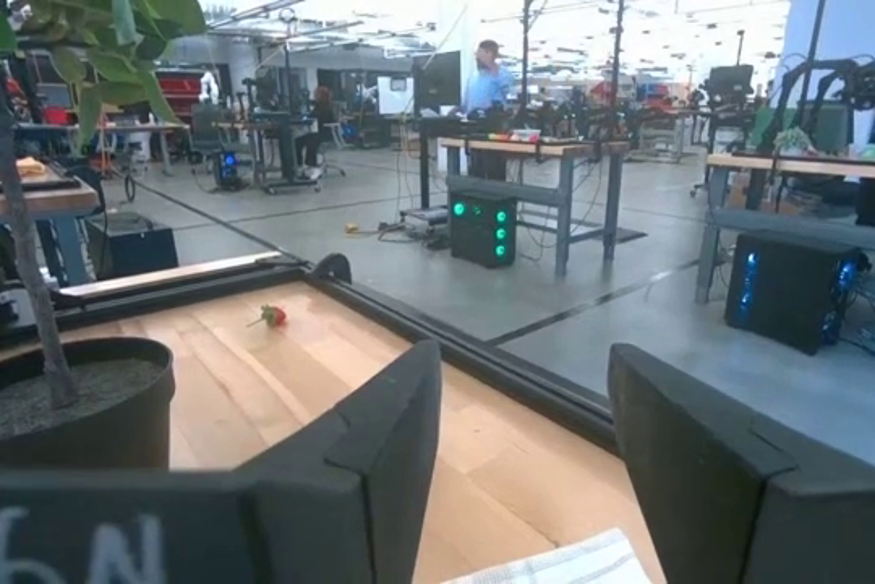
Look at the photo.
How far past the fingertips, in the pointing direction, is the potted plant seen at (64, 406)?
Close to 0.177 meters.
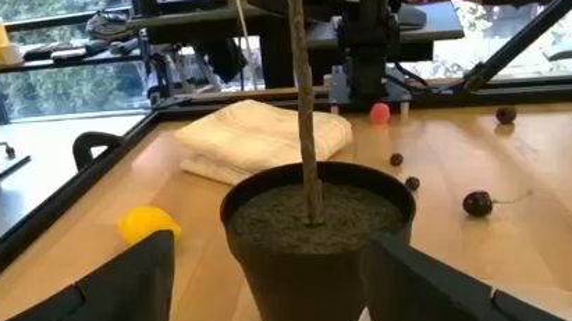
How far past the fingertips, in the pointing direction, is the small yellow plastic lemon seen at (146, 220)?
Close to 0.279 meters.
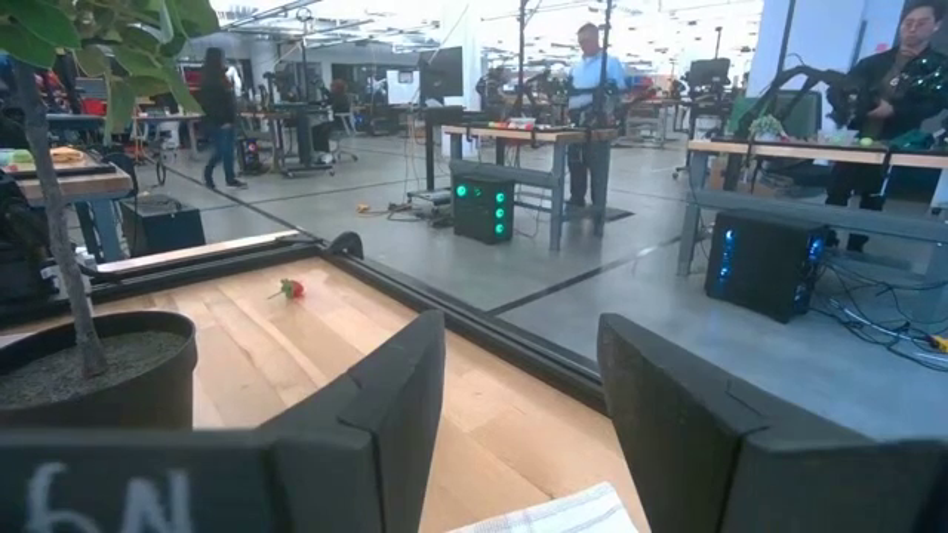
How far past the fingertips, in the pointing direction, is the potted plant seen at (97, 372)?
Close to 0.172 meters.
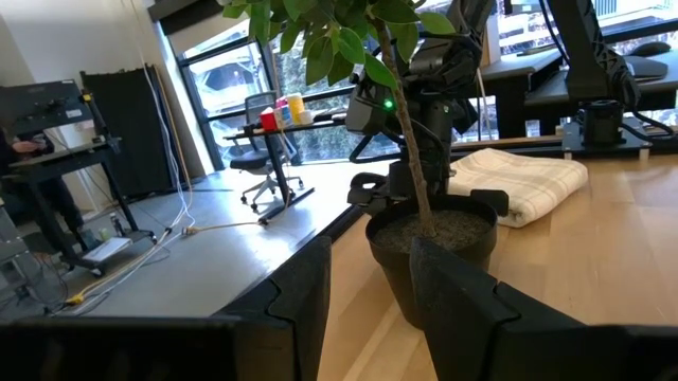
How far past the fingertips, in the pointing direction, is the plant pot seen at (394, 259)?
Close to 0.156 meters.
